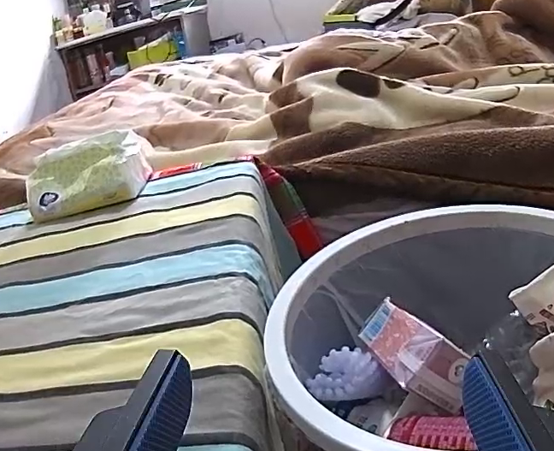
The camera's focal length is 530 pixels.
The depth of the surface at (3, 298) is 16.3 in.
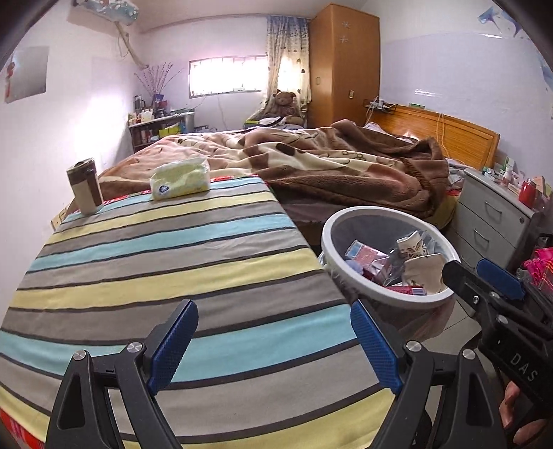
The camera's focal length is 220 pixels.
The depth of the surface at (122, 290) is 8.5 in.
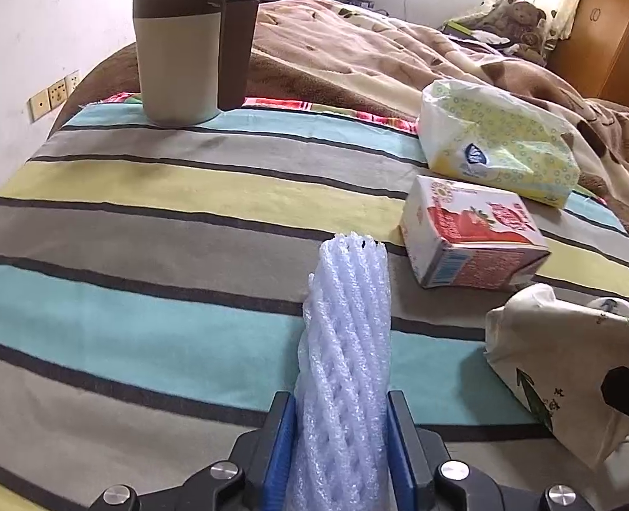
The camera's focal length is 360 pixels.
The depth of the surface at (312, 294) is 5.0 in.
